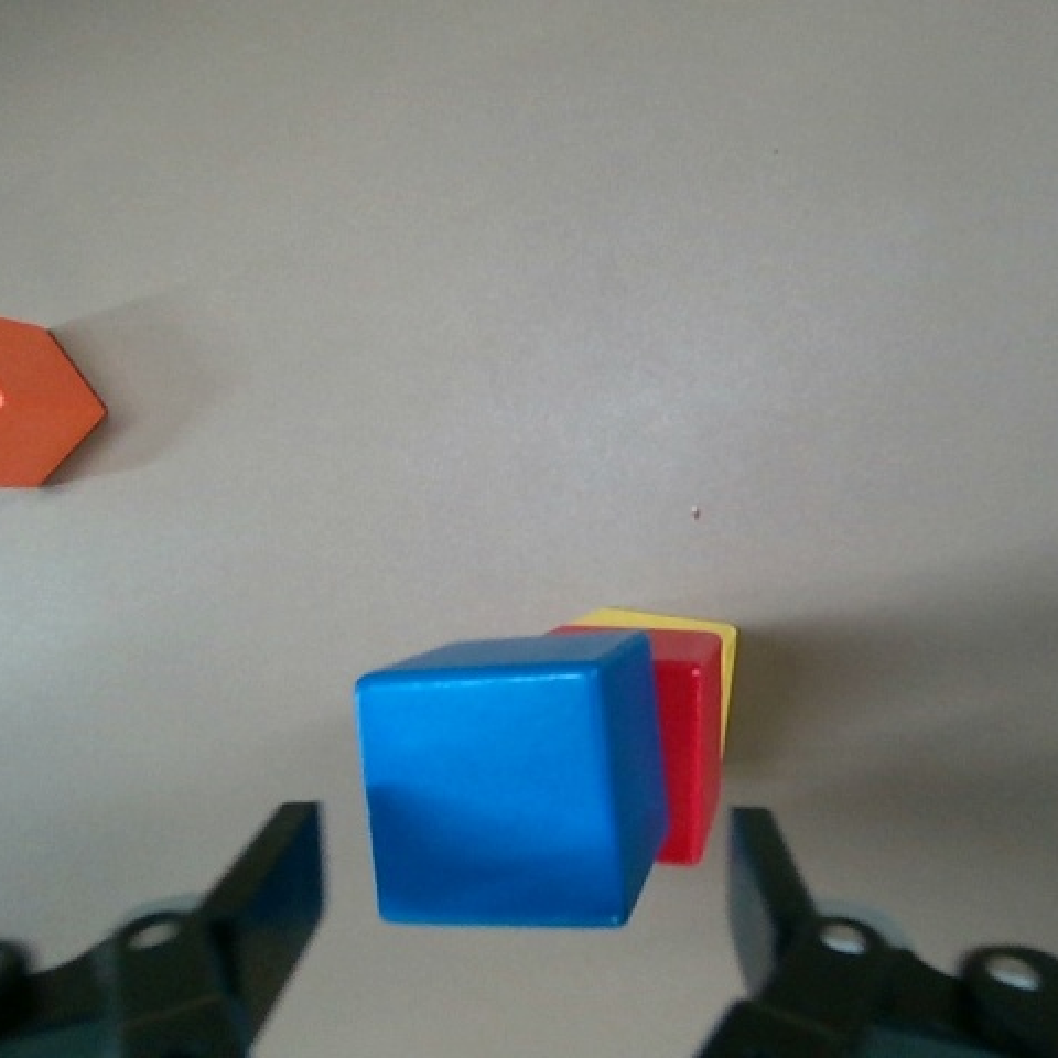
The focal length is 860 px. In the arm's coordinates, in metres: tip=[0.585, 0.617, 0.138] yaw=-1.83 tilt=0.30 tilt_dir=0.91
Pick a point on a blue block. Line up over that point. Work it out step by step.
Blue block: at (512, 750)
Going straight down, the gripper lands at: (533, 842)
Offset right in the picture ~ 0.002 m
Offset up in the picture ~ 0.021 m
Picture right, in the arm's axes = (cos(yaw), sin(yaw)) = (cos(-1.83), sin(-1.83)) = (-0.256, -0.967)
Picture up, in the arm's axes = (-sin(yaw), cos(yaw)) = (0.967, -0.256)
Move = offset right * picture right + offset up * picture up = 0.002 * (-0.256, -0.967) + 0.021 * (0.967, -0.256) = (0.020, -0.007) m
Target = tip + move = (0.585, 0.617) + (0.020, -0.007) = (0.605, 0.610) m
Distance to move = sqrt(0.020**2 + (-0.007)**2) = 0.021 m
Lined up already (within 0.02 m)? 0.021 >= 0.02, so no
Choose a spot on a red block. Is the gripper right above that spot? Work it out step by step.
Red block: at (684, 655)
Going straight down, the gripper lands at: (533, 842)
Offset right in the picture ~ 0.023 m
Offset up in the picture ~ 0.031 m
Picture right, in the arm's axes = (cos(yaw), sin(yaw)) = (cos(-1.83), sin(-1.83)) = (-0.256, -0.967)
Picture up, in the arm's axes = (-sin(yaw), cos(yaw)) = (0.967, -0.256)
Move = offset right * picture right + offset up * picture up = 0.023 * (-0.256, -0.967) + 0.031 * (0.967, -0.256) = (0.024, -0.030) m
Target = tip + move = (0.585, 0.617) + (0.024, -0.030) = (0.609, 0.587) m
Distance to move = sqrt(0.024**2 + (-0.030)**2) = 0.038 m
Lined up (within 0.02 m)? 0.038 >= 0.02, so no
